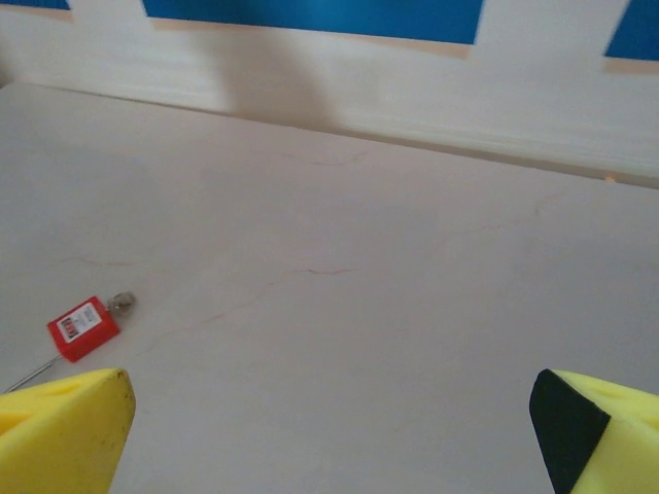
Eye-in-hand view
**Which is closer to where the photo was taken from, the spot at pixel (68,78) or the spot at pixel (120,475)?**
the spot at pixel (120,475)

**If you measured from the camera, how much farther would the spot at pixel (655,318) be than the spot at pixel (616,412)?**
about 0.276 metres

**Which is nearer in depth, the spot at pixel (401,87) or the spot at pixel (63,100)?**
the spot at pixel (401,87)

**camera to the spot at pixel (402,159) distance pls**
about 0.506 metres

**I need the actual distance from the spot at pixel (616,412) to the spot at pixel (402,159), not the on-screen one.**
about 0.459 metres

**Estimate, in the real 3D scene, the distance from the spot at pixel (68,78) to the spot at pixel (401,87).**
about 0.542 metres

